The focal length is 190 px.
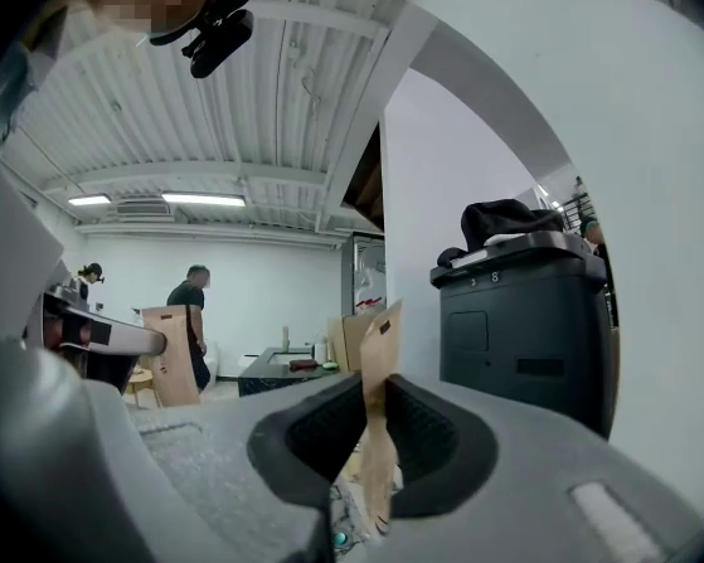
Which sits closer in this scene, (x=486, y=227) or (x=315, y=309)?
(x=486, y=227)

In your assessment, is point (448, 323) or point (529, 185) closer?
point (448, 323)

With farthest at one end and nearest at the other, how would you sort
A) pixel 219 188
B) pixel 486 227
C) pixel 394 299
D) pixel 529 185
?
pixel 219 188, pixel 529 185, pixel 394 299, pixel 486 227

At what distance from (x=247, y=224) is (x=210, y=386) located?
2.90 meters

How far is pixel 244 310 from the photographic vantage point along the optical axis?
3.19 meters

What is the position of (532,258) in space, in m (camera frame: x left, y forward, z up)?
(-0.463, 0.364, 0.057)

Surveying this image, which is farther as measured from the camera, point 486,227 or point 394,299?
point 394,299

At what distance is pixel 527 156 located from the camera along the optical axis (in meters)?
3.08

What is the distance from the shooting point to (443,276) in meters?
0.62

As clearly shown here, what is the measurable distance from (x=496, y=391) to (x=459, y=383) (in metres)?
0.15

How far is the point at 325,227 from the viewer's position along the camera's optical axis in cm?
323.5

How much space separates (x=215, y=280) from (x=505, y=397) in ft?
13.20

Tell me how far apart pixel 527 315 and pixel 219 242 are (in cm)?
426.4

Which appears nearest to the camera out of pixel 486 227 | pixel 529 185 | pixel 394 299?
pixel 486 227

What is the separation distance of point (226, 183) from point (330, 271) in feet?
7.71

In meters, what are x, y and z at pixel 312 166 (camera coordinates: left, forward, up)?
(0.515, 2.164, 1.429)

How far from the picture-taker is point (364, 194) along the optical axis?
2.40 metres

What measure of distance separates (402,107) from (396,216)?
1.21 metres

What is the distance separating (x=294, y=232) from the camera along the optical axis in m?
3.41

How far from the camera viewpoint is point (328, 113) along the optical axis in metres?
1.45

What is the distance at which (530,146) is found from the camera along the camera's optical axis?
2773mm

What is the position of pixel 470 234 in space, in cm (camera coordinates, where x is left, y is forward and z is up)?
(-42.9, 60.2, 17.1)

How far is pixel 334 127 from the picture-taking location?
1.61 m
